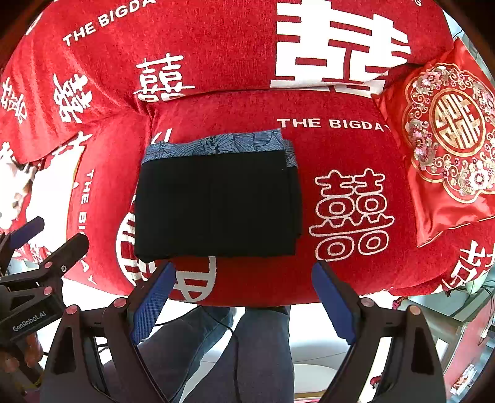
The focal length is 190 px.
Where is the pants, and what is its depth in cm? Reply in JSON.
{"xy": [216, 204], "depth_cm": 28.2}
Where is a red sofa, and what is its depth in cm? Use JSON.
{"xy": [289, 281], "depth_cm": 33.4}
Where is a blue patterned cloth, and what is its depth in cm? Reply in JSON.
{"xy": [222, 143], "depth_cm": 29.8}
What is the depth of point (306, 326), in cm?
76.6
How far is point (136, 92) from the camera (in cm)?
38.5
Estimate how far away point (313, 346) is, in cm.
74.2
